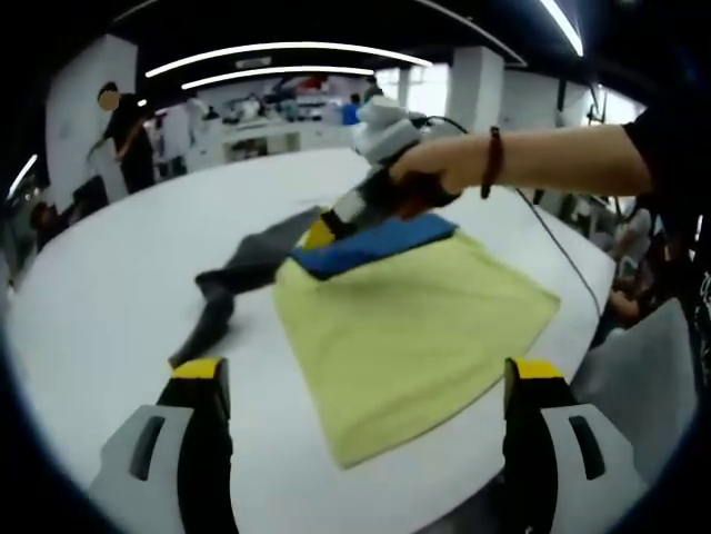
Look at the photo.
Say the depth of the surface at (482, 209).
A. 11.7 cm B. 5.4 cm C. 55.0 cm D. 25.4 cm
C
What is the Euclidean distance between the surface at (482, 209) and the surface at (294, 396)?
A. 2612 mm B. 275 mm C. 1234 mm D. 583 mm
D
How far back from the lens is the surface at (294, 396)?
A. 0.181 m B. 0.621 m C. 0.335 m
A
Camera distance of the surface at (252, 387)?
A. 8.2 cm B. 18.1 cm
B
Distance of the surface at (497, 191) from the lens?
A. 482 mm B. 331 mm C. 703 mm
C
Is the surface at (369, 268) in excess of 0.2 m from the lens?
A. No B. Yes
B
